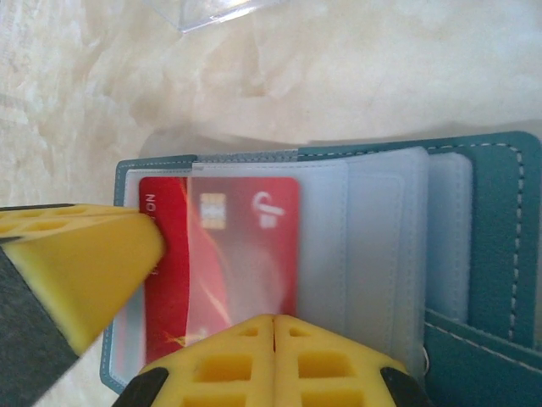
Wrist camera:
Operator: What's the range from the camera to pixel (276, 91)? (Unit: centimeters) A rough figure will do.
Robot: 11
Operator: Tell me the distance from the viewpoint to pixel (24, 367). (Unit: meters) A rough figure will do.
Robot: 0.08
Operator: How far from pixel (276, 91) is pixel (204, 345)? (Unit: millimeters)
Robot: 80
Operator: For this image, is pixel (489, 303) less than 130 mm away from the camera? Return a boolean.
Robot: true
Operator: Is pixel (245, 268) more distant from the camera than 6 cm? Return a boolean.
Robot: true
